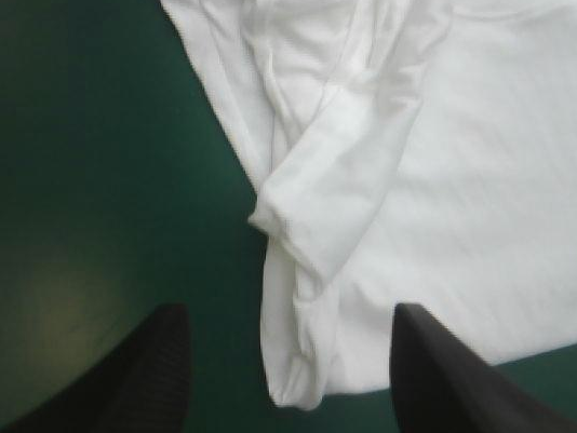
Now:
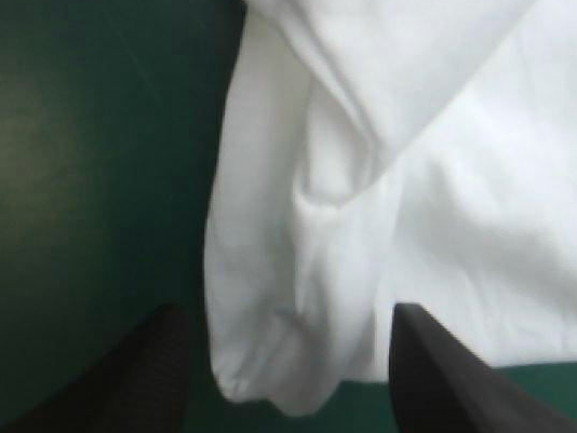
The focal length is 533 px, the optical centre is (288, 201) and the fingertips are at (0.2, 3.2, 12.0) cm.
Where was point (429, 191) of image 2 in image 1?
[355, 295]
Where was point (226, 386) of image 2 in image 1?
[276, 400]
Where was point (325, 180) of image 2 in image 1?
[304, 293]
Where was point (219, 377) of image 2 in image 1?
[273, 396]
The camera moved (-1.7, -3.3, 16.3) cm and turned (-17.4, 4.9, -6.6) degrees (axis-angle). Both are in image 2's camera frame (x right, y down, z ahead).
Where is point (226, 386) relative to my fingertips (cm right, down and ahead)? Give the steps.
Match in image 1: (276, 400)
Lens distortion: small
With the camera's turn undone = (276, 400) rotated by (17.4, -4.9, 6.6) degrees = (220, 226)
Disparity in y = 226 − 386 = -160 px
Pixels from centre = 226 − 201 = 25 px
Depth = (focal length × move down − pixels from centre × move ahead) ÷ disparity = (533 × (-3.3) − 25 × 16.3) ÷ (-160) = (-1758.9 − 407.5) ÷ (-160) = -2166.4 ÷ (-160) = 13.5 cm
Right of the camera = (x − centre x) × depth ÷ focal length = (226 − 288) × 13.5 ÷ 533 = -1.6 cm
Down from the camera = (y − centre y) × depth ÷ focal length = (386 − 201) × 13.5 ÷ 533 = 4.7 cm
Offset = (right, down, depth) − fingertips = (-1.6, 4.7, 13.5) − (0.2, 3.2, 12.0) = (-1.8, 1.5, 1.5) cm
Between the fingers? no
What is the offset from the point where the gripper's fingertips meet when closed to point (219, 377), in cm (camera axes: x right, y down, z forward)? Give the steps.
Match in image 1: (273, 396)
Lens distortion: small
With the camera's turn undone = (273, 396) rotated by (17.4, -4.9, 6.6) degrees = (217, 222)
Disparity in y = 222 − 377 = -155 px
Pixels from centre = 222 − 201 = 21 px
Depth = (focal length × move down − pixels from centre × move ahead) ÷ disparity = (533 × (-3.3) − 21 × 16.3) ÷ (-155) = (-1758.9 − 342.3) ÷ (-155) = -2101.2 ÷ (-155) = 13.6 cm
Right of the camera = (x − centre x) × depth ÷ focal length = (219 − 288) × 13.6 ÷ 533 = -1.8 cm
Down from the camera = (y − centre y) × depth ÷ focal length = (377 − 201) × 13.6 ÷ 533 = 4.5 cm
Offset = (right, down, depth) − fingertips = (-1.8, 4.5, 13.6) − (0.2, 3.2, 12.0) = (-2.0, 1.3, 1.6) cm
Between the fingers? maybe
